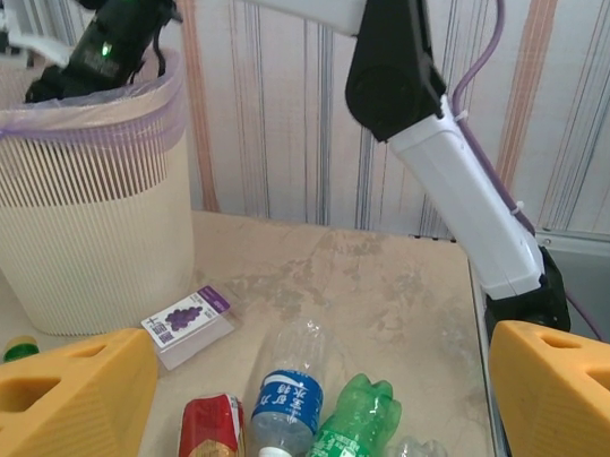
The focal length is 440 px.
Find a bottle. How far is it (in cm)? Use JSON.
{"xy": [285, 417], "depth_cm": 39.3}
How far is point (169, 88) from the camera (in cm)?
44.9
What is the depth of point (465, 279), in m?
0.639
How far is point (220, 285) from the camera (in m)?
0.625
